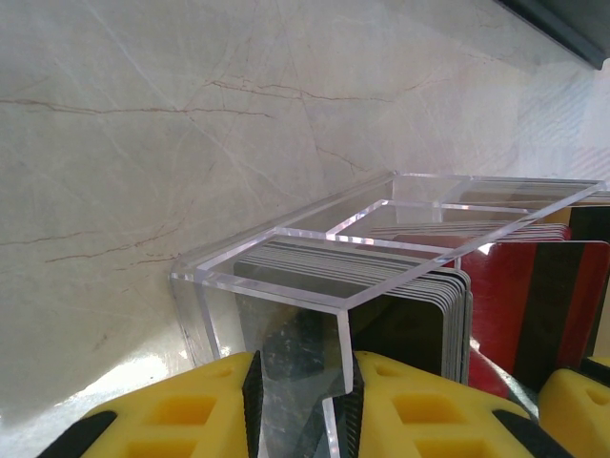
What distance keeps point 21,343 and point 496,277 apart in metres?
0.112

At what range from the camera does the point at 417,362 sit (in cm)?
8.2

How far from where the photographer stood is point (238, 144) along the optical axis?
0.336ft

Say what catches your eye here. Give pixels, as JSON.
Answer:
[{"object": "acrylic stand", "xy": [287, 287]}]

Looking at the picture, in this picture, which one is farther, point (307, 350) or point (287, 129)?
point (287, 129)

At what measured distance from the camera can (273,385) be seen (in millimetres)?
94

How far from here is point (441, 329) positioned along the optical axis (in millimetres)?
77

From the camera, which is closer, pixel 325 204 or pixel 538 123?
pixel 325 204

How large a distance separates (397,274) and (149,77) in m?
0.072

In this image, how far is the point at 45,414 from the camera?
86mm

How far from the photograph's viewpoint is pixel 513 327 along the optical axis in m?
0.102

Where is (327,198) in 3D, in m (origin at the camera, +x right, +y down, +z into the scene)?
(0.010, -0.011, 0.128)

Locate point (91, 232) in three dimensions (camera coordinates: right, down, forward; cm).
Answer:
(-4.7, 0.0, 8.4)

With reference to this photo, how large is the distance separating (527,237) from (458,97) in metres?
0.096

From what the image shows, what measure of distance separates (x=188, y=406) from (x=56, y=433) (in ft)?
0.146

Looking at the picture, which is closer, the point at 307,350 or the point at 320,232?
the point at 307,350

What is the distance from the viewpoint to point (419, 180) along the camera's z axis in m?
0.155

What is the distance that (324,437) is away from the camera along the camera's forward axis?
9.0cm
